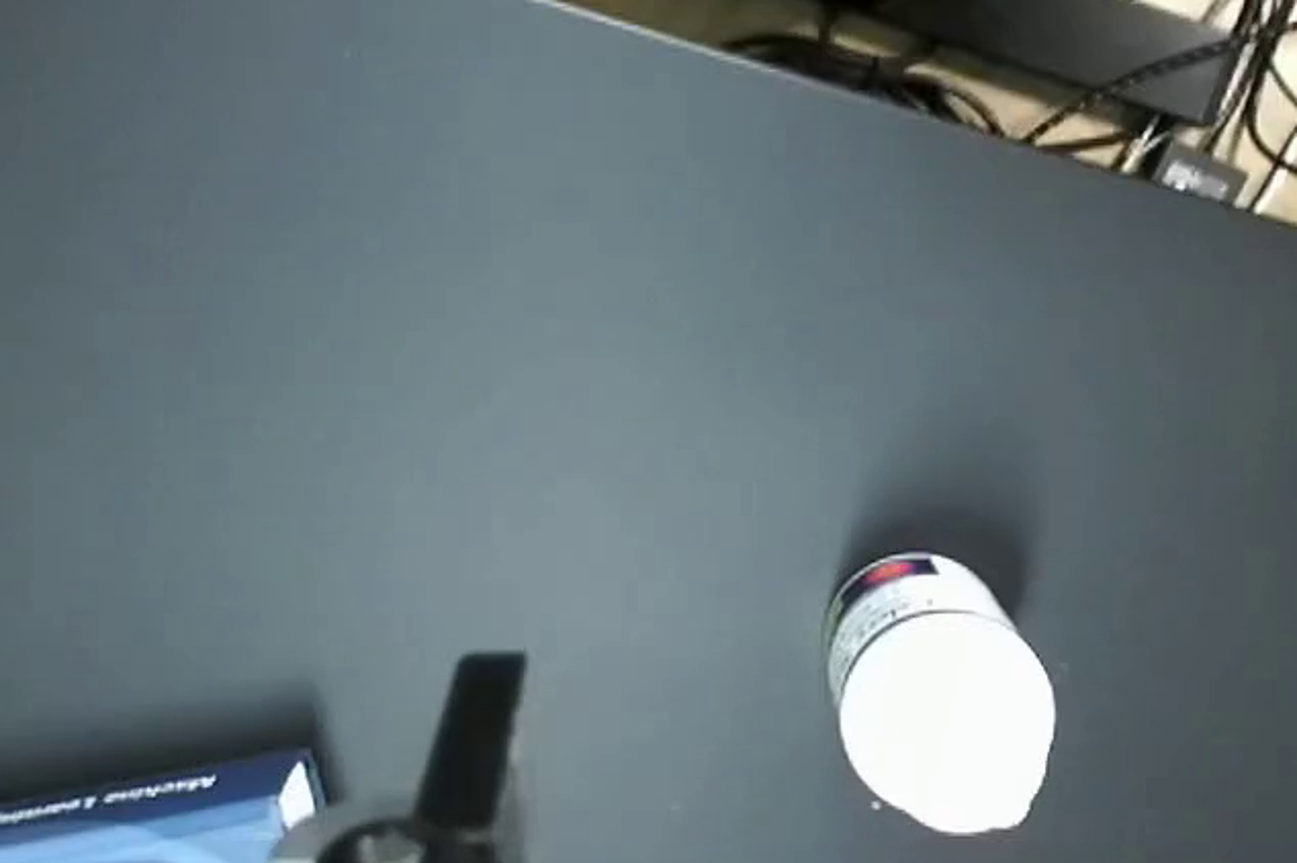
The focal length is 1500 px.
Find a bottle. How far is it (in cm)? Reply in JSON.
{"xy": [944, 718], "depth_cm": 37.4}
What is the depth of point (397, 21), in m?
0.427
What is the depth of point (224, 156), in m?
0.437
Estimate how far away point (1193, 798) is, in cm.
48.1
